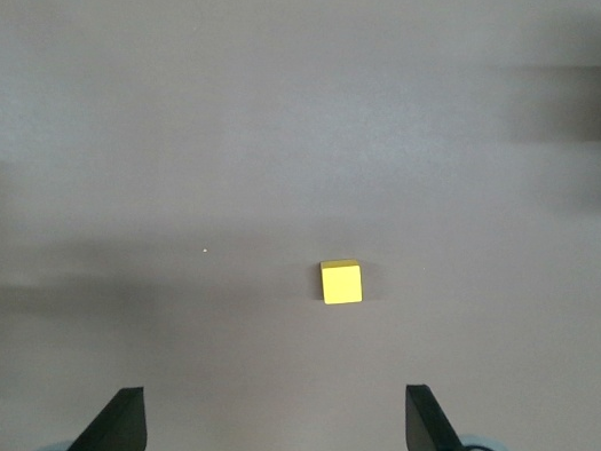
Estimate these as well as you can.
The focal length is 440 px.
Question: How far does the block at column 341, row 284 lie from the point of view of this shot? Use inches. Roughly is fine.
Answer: 23 in.

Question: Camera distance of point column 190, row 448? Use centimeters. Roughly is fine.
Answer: 66 cm.

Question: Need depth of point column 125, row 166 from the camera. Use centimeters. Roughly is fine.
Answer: 62 cm.

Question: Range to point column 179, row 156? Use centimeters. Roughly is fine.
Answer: 61 cm.

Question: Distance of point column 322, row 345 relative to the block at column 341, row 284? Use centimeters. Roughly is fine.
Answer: 12 cm.

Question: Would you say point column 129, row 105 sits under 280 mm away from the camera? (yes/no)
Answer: No.

